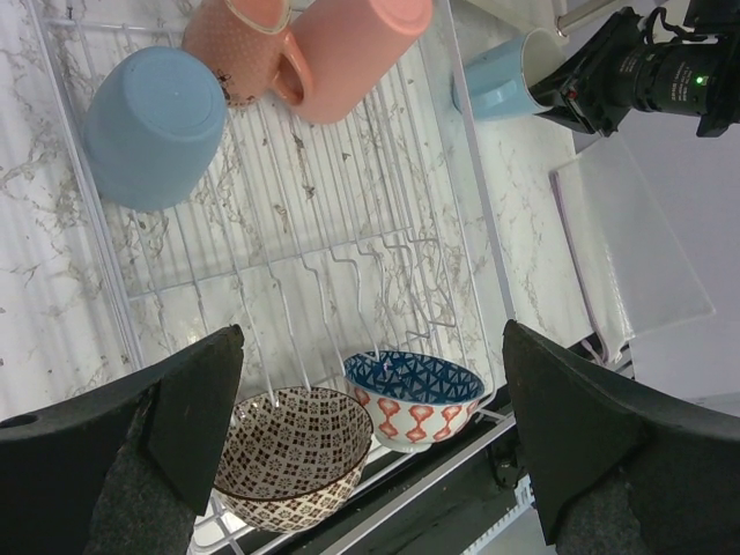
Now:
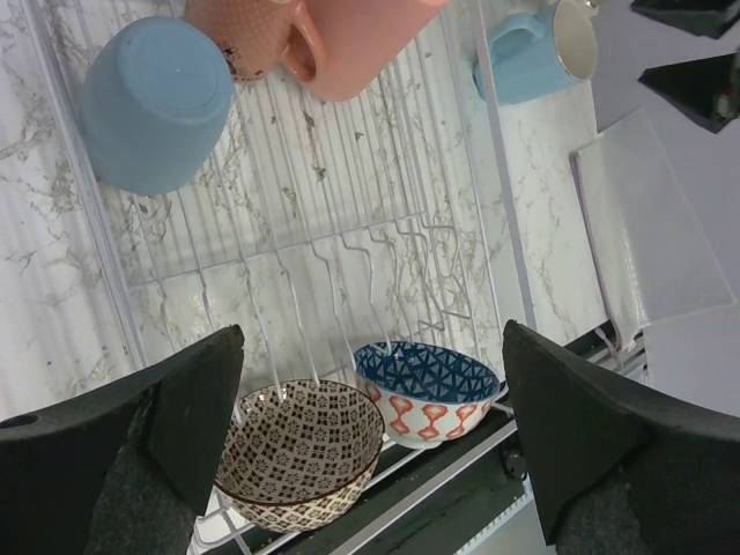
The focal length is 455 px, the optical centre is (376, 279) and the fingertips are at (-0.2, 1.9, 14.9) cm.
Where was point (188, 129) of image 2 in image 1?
[185, 146]
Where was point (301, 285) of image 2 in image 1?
[292, 296]
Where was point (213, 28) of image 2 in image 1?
[208, 57]
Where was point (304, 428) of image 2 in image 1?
[296, 434]
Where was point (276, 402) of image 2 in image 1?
[269, 409]
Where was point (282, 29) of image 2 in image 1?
[272, 58]
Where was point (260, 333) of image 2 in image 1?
[254, 343]
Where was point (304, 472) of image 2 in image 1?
[296, 477]
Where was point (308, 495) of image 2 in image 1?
[299, 493]
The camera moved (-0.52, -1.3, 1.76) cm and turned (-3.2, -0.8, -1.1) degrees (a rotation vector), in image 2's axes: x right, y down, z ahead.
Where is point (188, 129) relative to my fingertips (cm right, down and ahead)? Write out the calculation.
Match in image 1: (185, 146)
Lens distortion: small
Without the rotation = (185, 146) rotated by (3.2, 0.8, 1.1) degrees = (192, 115)
Parallax in y = 115 - 129 = -14 px
Pixels from centre = 115 - 279 = -164 px
Depth = (focal length * move down - pixels from centre * move ahead) / parallax = (455 * (-1.3) - (-164) * 1.76) / (-14) = (-591.5 - (-288.64)) / (-14) = -302.86 / (-14) = 21.6 cm
Right of the camera = (x - centre x) * depth / focal length = (188 - 376) * 21.6 / 455 = -8.9 cm
Down from the camera = (y - centre y) * depth / focal length = (129 - 279) * 21.6 / 455 = -7.1 cm
From the fingertips = (right, down, depth) - fingertips = (-8.9, -7.1, 21.6) - (-0.2, 1.9, 14.9) = (-8.7, -9.0, 6.7) cm
Between the fingers? no
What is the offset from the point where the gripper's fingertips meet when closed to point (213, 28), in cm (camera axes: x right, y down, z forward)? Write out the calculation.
Match in image 1: (208, 57)
Lens distortion: small
Without the rotation = (208, 57) rotated by (3.2, 0.8, 1.1) degrees = (215, 23)
Parallax in y = 23 - 28 = -5 px, too small to triangulate
Estimated depth ≈ 28.4 cm
Right of the camera ≈ -10.4 cm
Down from the camera ≈ -15.9 cm
From the fingertips = (right, down, depth) - fingertips = (-10.4, -15.9, 28.4) - (-0.2, 1.9, 14.9) = (-10.2, -17.8, 13.5) cm
Between the fingers? no
